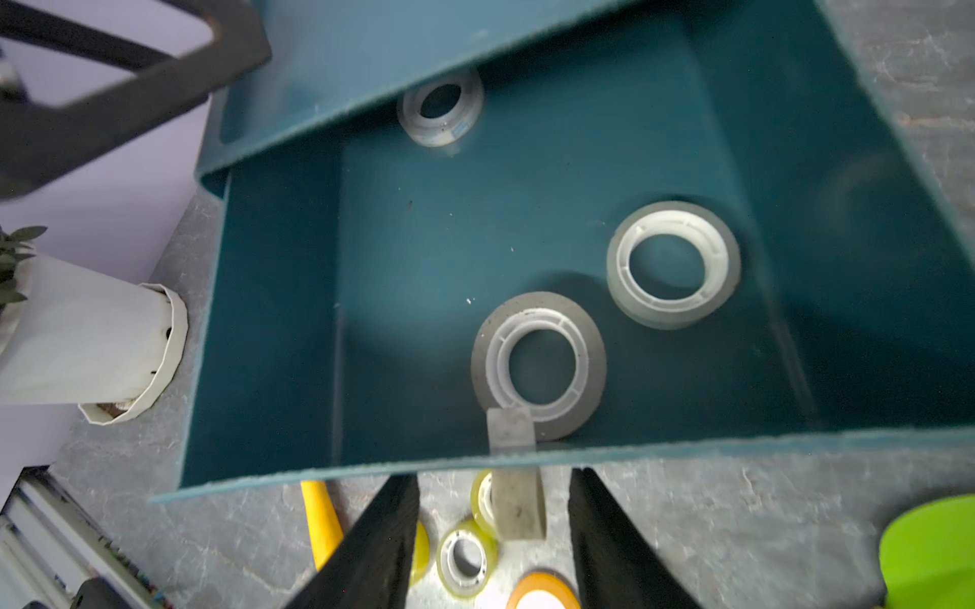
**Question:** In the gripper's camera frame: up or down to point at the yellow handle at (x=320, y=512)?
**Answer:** down

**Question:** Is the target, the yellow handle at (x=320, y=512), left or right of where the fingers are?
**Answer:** left

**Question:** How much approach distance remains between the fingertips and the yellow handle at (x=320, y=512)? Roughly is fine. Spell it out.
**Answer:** twelve centimetres

